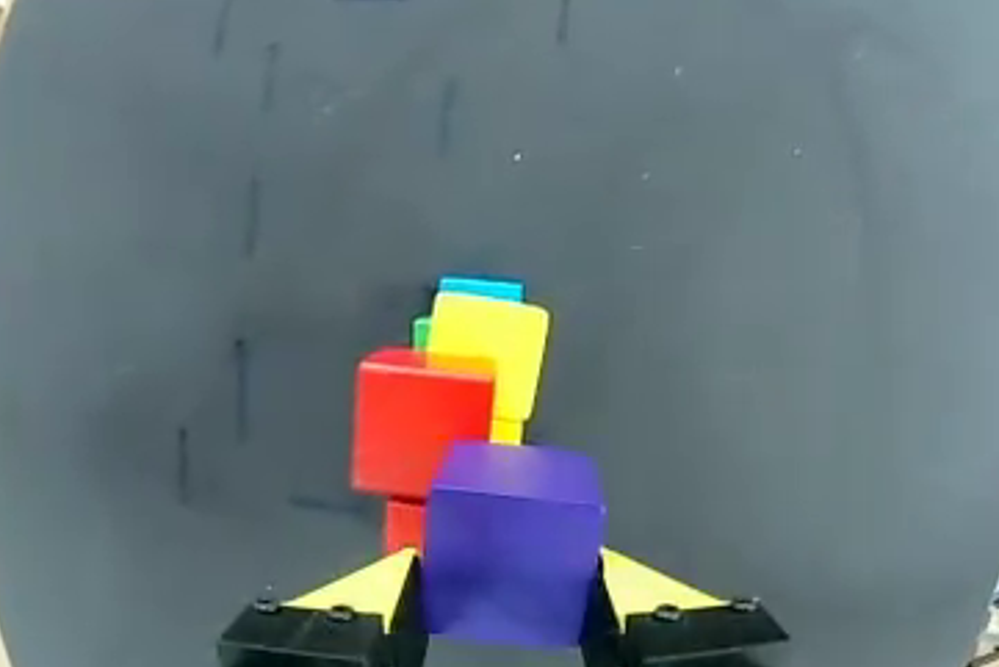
1. From what you can see, is the red cubes at (x=424, y=422) narrow enough to fit between fingers opened to 6.8 cm? Yes or no?
yes
2. Relative to the purple cube at (x=510, y=532), is the yellow cubes at (x=496, y=347) closer to or farther from the camera?
farther
3. Toward the purple cube at (x=510, y=532), does the red cubes at (x=424, y=422) need to move up or down in the image?
down
4. On screen, is the yellow cubes at (x=496, y=347) positioned down or up compared with the purple cube at (x=510, y=532)?
up
